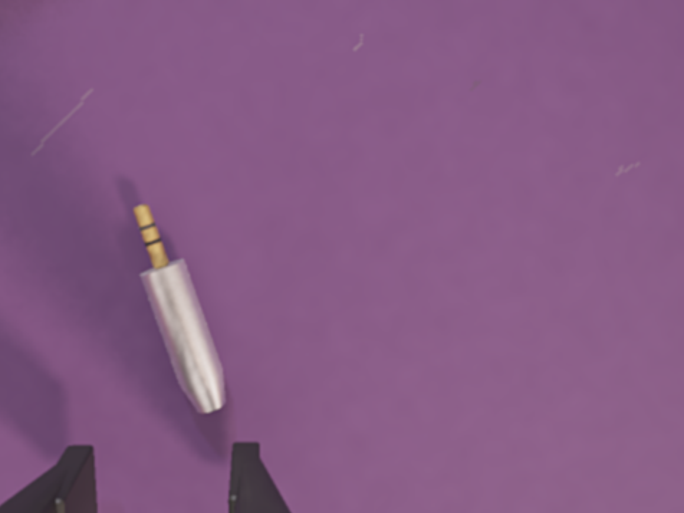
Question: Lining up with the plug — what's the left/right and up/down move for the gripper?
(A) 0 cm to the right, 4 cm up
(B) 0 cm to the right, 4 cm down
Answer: A

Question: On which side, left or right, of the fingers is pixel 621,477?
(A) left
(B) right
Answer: B

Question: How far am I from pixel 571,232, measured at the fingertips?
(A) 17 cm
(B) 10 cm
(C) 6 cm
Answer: B

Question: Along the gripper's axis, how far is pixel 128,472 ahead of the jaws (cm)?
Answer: 1 cm

